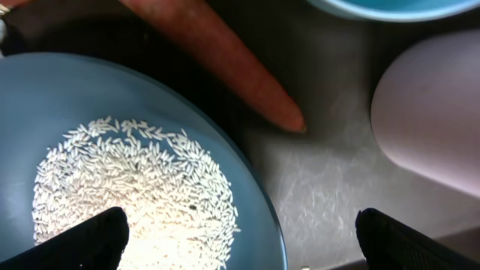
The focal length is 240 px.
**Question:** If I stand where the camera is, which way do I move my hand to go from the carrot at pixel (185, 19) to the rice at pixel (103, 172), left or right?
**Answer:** Left.

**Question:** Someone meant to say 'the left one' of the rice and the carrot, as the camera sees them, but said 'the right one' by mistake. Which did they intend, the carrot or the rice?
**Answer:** The rice.

